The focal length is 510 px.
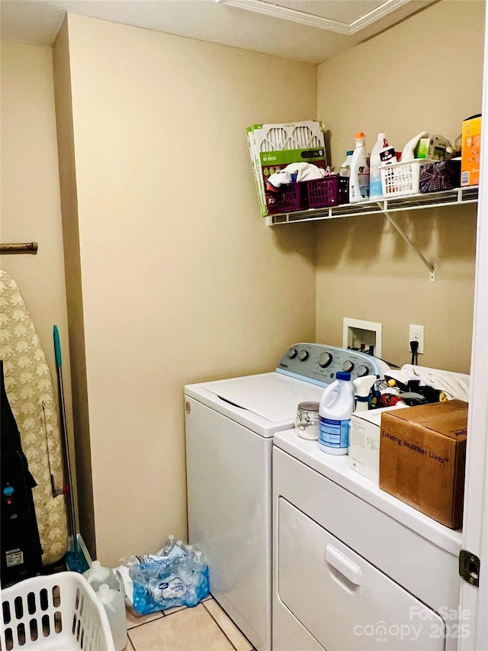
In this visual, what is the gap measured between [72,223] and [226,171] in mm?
688

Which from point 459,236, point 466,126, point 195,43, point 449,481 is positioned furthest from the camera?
point 195,43

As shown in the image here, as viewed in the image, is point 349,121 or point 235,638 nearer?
point 235,638

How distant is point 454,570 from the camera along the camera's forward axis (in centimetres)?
103

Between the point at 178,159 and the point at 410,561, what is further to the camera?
the point at 178,159

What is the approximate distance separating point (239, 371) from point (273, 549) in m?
0.86

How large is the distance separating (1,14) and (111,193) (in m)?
0.73

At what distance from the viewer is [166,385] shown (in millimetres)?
2180

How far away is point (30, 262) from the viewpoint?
7.16 feet

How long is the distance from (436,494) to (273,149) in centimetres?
161

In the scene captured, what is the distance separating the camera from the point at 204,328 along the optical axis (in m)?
2.24

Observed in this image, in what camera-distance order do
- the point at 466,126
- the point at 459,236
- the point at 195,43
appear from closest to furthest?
1. the point at 466,126
2. the point at 459,236
3. the point at 195,43

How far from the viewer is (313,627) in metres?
1.47

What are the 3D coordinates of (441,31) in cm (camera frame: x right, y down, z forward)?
(70, -103, 178)

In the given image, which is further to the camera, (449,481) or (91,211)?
(91,211)

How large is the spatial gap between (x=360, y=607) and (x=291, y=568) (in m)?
0.33

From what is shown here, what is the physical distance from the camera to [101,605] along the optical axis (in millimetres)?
1657

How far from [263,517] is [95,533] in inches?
32.6

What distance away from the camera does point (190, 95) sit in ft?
6.89

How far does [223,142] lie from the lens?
220 centimetres

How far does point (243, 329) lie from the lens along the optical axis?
233cm

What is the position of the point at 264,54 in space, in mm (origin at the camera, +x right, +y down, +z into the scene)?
(93, -1199, 2248)

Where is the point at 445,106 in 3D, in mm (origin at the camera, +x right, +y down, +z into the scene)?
(710, -770, 1787)
